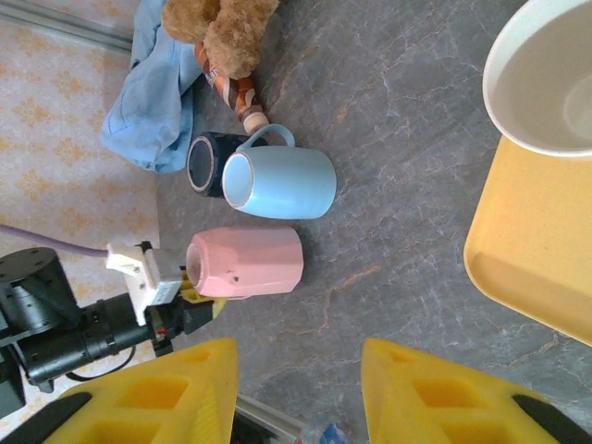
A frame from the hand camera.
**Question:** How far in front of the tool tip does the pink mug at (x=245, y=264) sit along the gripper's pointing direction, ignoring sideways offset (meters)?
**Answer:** 0.247 meters

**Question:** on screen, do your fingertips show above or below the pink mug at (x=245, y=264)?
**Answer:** Below

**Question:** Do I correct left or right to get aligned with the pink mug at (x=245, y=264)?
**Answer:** Left

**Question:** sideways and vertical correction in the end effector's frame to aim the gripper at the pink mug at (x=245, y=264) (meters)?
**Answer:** Left: 0.056 meters, then down: 0.133 meters

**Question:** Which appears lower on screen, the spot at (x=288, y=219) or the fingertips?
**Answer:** The fingertips

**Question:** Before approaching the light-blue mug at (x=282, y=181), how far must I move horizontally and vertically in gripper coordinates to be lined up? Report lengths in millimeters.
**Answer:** Left: 18 millimeters, then down: 53 millimeters

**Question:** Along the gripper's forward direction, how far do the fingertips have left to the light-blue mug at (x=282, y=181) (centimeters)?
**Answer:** 27.3 centimeters

